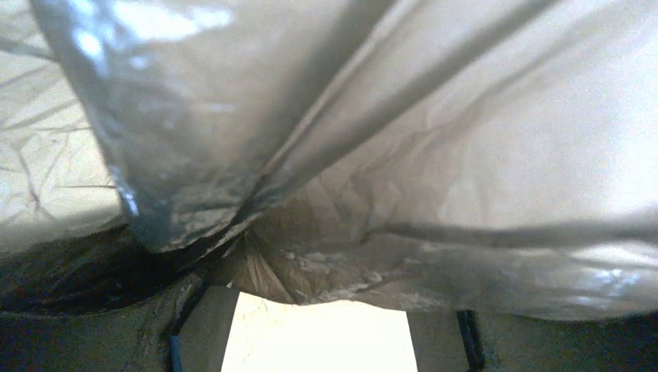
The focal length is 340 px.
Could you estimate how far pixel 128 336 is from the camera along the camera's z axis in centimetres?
6.2

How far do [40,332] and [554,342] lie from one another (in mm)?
73

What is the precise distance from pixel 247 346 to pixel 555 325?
234mm

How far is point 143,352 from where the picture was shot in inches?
2.63

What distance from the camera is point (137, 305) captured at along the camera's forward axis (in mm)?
69

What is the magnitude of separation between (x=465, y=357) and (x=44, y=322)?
0.081m

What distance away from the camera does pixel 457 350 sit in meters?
0.083

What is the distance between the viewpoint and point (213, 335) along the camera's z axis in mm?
110

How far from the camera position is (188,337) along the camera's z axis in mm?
88

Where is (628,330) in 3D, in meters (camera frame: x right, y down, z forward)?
(0.036, 0.017, 0.040)

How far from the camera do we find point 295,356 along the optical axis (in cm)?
23.7

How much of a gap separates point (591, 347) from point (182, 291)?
0.272 feet

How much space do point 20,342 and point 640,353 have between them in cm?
7.8

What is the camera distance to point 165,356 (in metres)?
0.076

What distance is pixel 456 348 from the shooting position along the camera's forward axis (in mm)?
84

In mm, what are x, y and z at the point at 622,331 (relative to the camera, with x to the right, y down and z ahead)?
(36, 18, 41)

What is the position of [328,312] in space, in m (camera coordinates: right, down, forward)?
(0.000, 0.077, 0.207)
